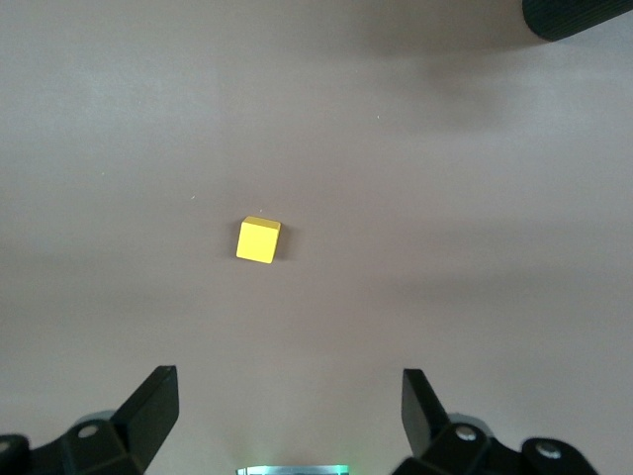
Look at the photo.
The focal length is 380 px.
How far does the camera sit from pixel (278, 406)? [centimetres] ~63.6 centimetres.
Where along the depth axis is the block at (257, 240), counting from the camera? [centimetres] ~51.6 centimetres.
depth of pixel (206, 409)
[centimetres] ~63.5 centimetres.
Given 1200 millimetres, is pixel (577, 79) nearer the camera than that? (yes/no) Yes.
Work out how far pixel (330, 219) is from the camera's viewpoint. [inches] ~22.1 inches.
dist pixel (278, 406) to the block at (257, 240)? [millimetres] ~301 millimetres.
